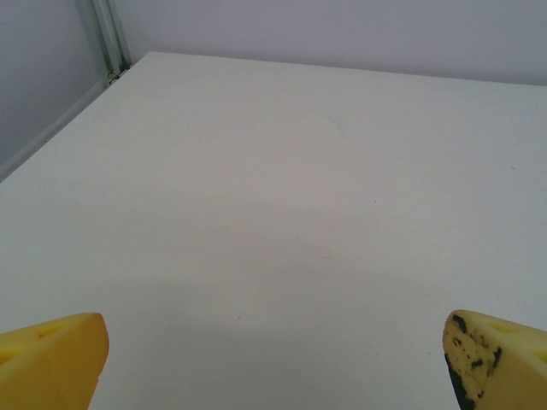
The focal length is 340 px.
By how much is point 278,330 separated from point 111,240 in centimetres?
12.4

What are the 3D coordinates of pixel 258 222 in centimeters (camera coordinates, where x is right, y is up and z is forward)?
(-0.8, -1.2, 23.2)

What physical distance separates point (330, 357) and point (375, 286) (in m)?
0.052

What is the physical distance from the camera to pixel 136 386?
15.7 cm

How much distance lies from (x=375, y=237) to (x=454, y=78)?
0.963 ft

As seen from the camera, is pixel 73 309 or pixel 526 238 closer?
pixel 73 309

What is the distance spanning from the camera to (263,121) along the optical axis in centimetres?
32.5

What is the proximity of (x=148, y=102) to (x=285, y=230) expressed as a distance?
22.2 centimetres

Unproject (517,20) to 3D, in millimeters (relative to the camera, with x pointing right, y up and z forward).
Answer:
(261, 195, 351)

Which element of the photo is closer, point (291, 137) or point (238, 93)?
point (291, 137)

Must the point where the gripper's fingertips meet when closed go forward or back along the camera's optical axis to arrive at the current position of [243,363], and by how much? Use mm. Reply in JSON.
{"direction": "forward", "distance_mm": 72}

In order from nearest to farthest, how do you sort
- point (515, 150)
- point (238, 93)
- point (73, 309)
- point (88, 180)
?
point (73, 309) < point (88, 180) < point (515, 150) < point (238, 93)

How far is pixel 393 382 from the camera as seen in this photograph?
0.160 m

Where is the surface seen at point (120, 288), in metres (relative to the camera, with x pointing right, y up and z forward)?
(-0.088, -0.048, 0.194)

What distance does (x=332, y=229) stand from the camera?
0.751 ft

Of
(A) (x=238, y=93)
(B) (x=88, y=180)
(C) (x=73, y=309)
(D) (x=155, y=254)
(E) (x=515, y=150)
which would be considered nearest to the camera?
(C) (x=73, y=309)

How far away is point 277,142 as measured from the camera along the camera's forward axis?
301 millimetres

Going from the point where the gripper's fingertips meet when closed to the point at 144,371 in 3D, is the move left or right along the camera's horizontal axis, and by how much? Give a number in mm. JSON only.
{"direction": "left", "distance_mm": 63}

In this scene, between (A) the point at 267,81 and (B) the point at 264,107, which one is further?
(A) the point at 267,81

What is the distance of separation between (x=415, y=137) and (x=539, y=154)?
0.352 ft

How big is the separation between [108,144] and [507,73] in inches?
17.46

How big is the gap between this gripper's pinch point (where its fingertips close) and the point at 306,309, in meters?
0.098

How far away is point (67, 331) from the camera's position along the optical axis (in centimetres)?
7.9

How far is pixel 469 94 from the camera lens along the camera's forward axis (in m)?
0.376

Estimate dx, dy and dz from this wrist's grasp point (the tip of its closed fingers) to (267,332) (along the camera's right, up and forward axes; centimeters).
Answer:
(-0.3, -3.3, 8.4)

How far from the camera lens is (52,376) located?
0.073m

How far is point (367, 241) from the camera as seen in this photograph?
0.729 ft
